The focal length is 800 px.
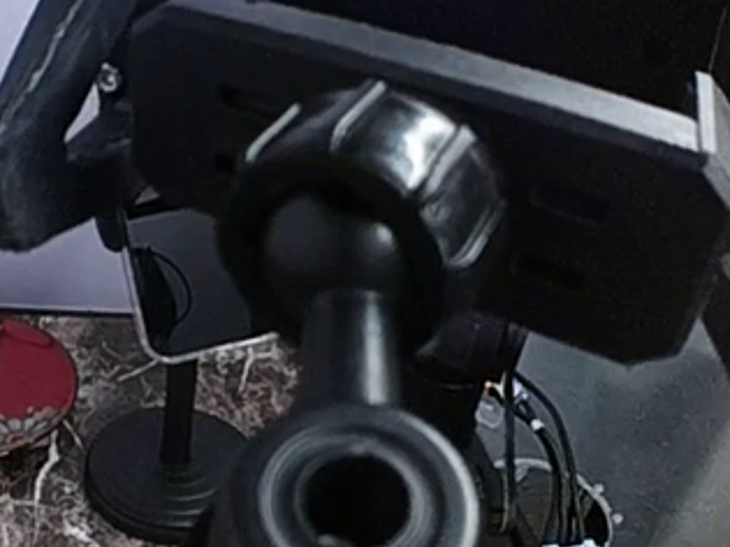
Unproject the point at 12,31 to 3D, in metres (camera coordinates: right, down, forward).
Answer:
(-0.270, -0.184, 0.549)

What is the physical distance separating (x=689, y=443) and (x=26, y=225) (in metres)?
0.620

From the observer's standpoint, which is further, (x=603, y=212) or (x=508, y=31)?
(x=508, y=31)

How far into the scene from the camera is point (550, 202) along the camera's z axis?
0.260ft

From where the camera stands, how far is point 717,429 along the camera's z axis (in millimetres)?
634

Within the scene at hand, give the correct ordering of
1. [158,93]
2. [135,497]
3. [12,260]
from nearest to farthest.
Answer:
[158,93] < [135,497] < [12,260]

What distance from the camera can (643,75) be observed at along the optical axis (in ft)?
0.450

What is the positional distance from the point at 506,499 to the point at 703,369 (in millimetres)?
305

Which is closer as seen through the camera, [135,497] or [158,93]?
[158,93]

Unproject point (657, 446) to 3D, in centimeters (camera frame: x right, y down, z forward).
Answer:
(23.4, 14.0, 60.1)

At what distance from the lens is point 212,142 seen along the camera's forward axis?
0.310 feet

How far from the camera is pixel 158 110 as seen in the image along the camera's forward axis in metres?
0.098

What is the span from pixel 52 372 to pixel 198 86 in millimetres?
485

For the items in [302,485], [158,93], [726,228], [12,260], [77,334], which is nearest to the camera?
[302,485]

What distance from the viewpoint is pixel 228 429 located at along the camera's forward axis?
1.700 feet

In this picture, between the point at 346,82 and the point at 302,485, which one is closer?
the point at 302,485

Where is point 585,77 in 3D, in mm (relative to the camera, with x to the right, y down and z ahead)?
(41, -35, 141)

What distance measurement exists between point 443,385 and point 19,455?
276 millimetres

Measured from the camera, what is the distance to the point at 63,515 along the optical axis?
43.9 cm

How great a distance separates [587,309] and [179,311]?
29.7 cm

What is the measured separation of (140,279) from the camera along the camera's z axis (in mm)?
351

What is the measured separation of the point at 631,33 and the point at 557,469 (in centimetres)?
46.2

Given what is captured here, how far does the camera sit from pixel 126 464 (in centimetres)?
46.7
